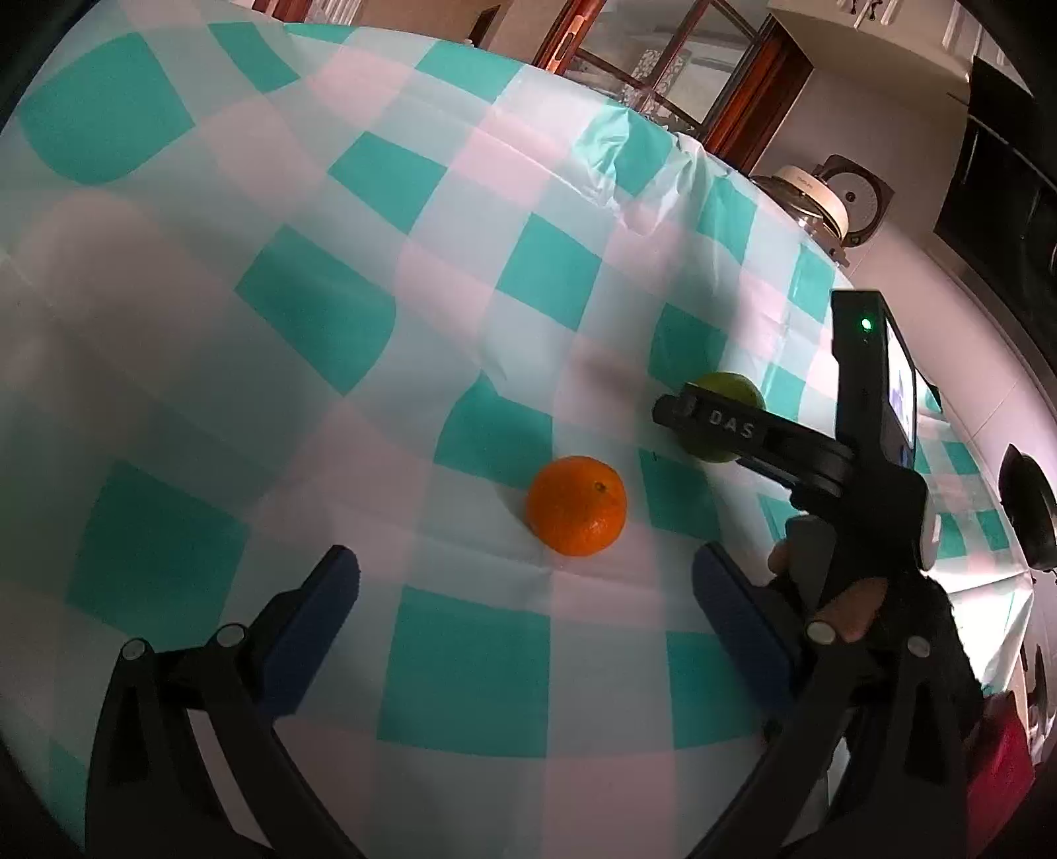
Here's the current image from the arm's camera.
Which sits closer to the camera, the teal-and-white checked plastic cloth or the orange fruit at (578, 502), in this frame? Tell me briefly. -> The teal-and-white checked plastic cloth, I think.
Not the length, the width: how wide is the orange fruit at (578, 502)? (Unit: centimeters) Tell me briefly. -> Around 4.0 cm across.
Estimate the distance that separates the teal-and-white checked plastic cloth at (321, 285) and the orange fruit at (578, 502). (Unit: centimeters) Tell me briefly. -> Looks like 11.9 cm.
